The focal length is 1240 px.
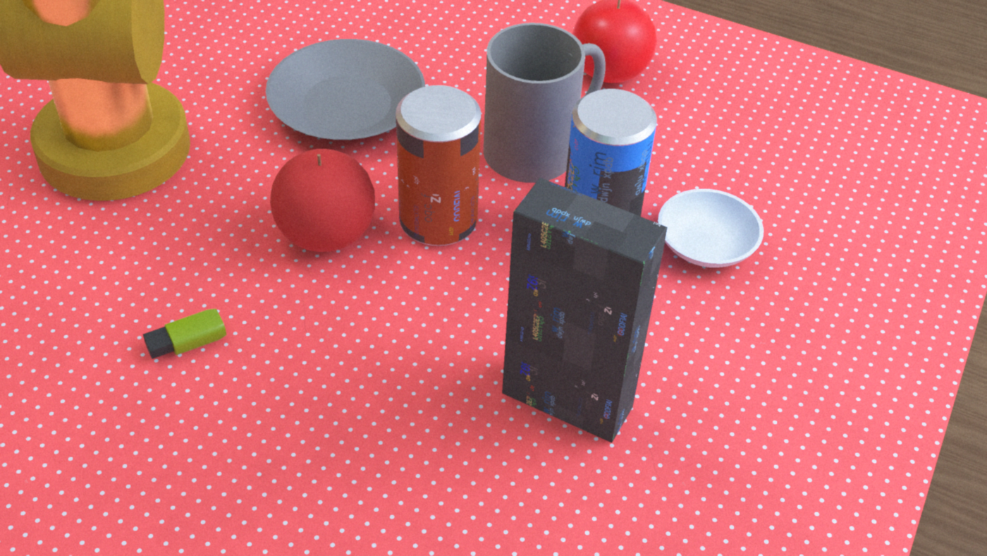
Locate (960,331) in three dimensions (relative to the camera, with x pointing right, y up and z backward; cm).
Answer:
(37.0, -4.3, -98.5)

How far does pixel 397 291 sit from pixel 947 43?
1.802 metres

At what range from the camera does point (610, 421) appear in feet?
2.901

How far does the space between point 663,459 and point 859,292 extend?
24.2 cm

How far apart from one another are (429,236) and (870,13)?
1.759 m

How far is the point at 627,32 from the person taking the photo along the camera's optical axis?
1.129 m

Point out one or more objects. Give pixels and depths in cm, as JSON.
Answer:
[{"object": "plug", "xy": [185, 334], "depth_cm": 93.6}, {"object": "box", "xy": [579, 306], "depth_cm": 81.8}]

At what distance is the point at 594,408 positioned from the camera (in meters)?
0.883

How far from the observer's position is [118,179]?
1034 mm

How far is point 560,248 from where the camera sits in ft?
2.588

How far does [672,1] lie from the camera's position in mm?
2505

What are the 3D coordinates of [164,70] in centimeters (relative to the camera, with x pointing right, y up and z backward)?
(-31.0, 19.5, -117.3)

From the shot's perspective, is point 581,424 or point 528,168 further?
point 528,168

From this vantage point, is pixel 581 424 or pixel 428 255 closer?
pixel 581 424

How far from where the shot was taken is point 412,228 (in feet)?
3.343

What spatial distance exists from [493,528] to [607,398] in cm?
12.0

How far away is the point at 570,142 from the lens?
0.980 metres
